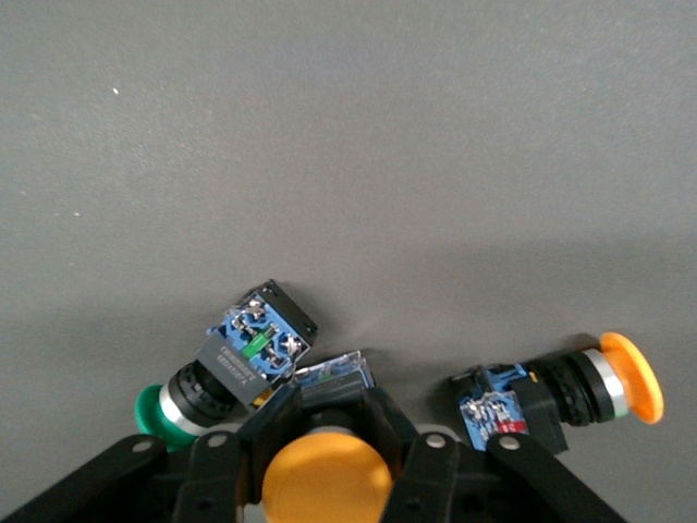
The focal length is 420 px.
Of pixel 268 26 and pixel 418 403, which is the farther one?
pixel 418 403

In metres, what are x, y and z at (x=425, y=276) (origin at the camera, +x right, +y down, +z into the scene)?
(0.034, 0.006, 0.193)

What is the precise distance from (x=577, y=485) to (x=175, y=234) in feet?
0.576

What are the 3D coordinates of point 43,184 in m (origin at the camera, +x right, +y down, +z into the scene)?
(-0.140, -0.036, 0.190)

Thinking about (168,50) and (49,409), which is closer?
(168,50)

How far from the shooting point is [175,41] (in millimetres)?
180

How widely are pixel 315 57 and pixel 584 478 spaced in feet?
0.776

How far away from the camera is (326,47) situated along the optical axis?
0.179 meters

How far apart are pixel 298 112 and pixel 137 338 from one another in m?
0.130

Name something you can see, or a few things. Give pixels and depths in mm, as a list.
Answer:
- yellow button (325,474): 113 mm
- green button (234,365): 172 mm

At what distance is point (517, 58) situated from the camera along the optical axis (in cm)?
17.8

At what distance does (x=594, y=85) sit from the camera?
0.179 meters

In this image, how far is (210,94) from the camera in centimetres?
18.3

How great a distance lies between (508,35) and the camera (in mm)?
177

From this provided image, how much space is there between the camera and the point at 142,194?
0.190 meters

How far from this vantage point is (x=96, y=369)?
0.664ft

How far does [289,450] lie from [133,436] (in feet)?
0.133
